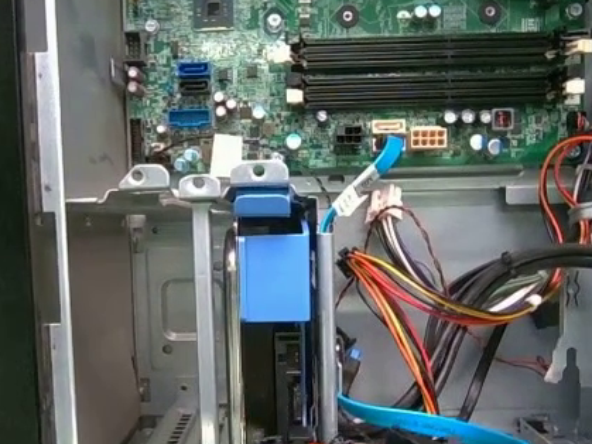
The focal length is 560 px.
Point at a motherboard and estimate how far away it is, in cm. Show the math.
Location: (290, 40)
Edges: (126, 47), (588, 47)
Span in pixels = 588 - 126 = 462 px
Physical span ~ 23.5 cm
Depth = focal length * physical span / span in pixels = 560 * 23.5 / 462 = 28.5 cm
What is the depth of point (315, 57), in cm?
29.2
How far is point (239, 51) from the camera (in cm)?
30.0
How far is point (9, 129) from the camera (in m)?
0.151
